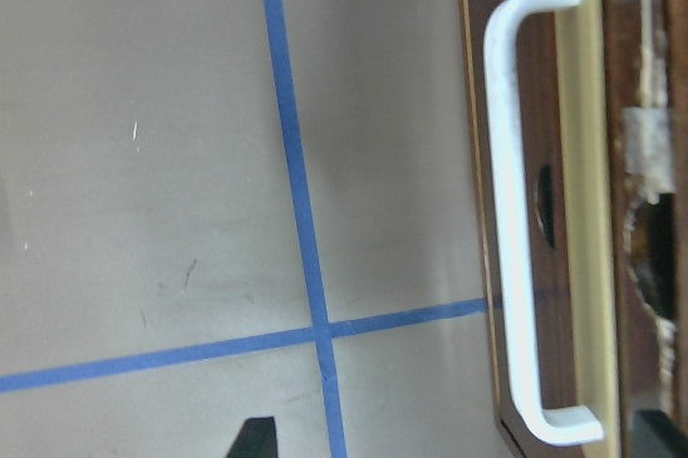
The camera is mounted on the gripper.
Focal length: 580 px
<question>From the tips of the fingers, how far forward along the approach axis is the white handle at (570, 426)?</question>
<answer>0.052 metres</answer>
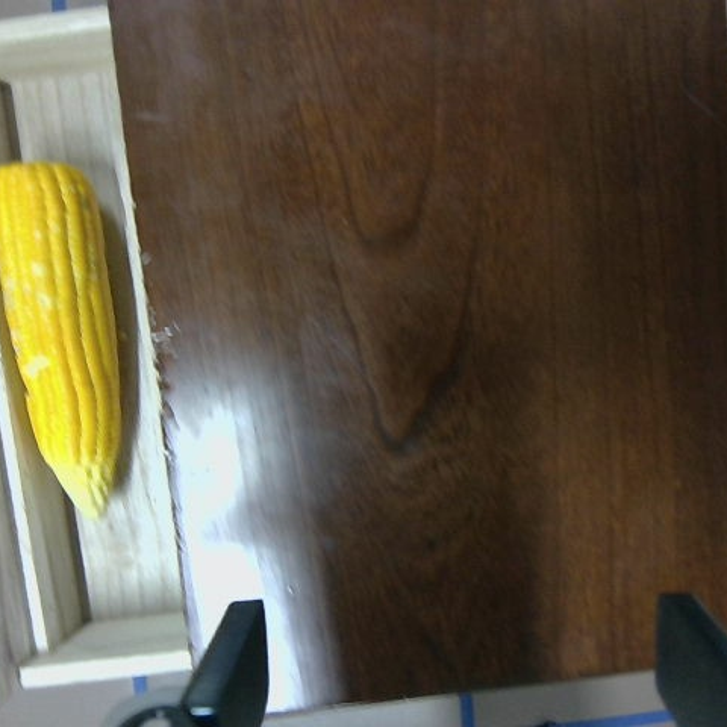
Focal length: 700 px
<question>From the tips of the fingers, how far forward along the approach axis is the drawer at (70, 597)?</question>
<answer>0.211 metres</answer>
